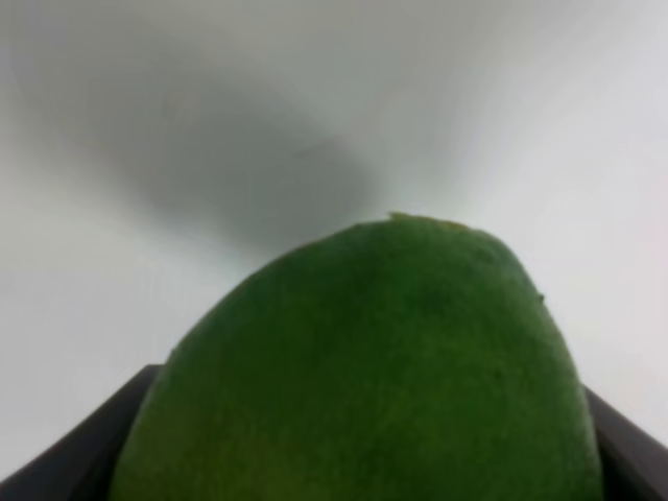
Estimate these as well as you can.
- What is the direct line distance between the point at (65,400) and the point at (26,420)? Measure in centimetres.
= 1.3
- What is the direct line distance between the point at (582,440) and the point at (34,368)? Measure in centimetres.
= 14.2
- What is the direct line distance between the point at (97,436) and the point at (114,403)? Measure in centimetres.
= 1.1
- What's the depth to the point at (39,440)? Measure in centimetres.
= 18.0
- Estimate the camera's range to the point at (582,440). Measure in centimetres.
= 8.7
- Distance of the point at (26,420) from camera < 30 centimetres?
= Yes
